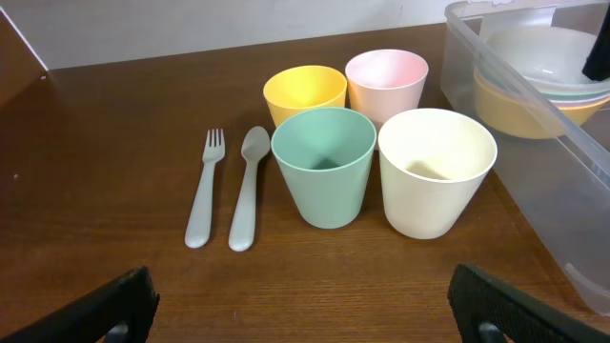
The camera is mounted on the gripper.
Is the white bowl seen at <545, 51> closer to the image's left edge than to its right edge?
Answer: no
If this photo were mirrored left to right, would the part of the white bowl seen at <545, 51> end up on the right half?
Answer: no
